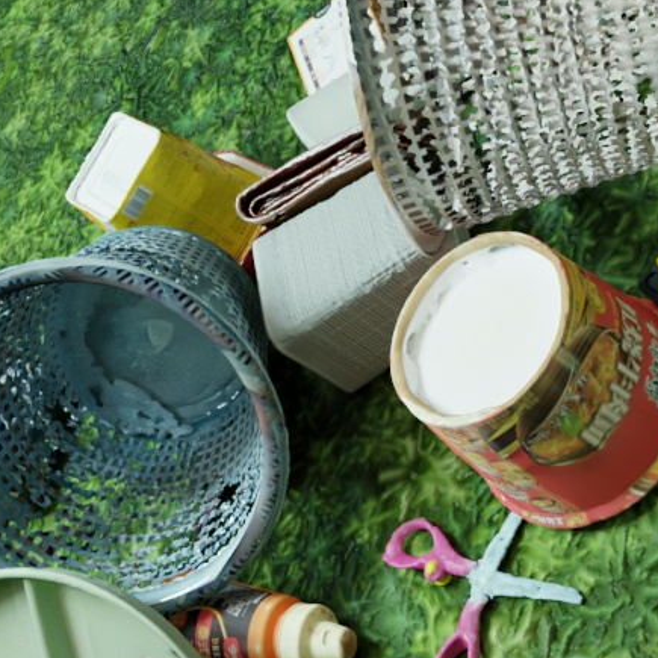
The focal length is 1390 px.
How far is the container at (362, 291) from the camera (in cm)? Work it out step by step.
Edges: (377, 176), (273, 345)
True span ≈ 12.4 cm
Apparent span = √((377 - 273)² + (345 - 176)²) = 198 px
Depth = focal length · true span / apparent span = 1390 · 12.4 / 198 = 87.1 cm
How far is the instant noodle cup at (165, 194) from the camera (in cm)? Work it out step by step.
Edges: (81, 164), (259, 231)
True span ≈ 13.8 cm
Apparent span = √((259 - 81)² + (231 - 164)²) = 190 px
Depth = focal length · true span / apparent span = 1390 · 13.8 / 190 = 101.0 cm
